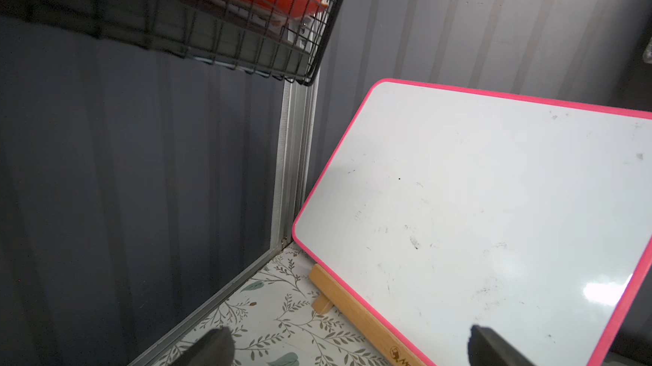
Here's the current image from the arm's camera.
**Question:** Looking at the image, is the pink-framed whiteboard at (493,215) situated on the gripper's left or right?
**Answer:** Hmm, right.

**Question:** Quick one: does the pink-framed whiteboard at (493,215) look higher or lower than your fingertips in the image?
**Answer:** The pink-framed whiteboard at (493,215) is higher in the image.

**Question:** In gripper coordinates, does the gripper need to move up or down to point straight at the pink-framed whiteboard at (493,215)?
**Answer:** Move the gripper down.

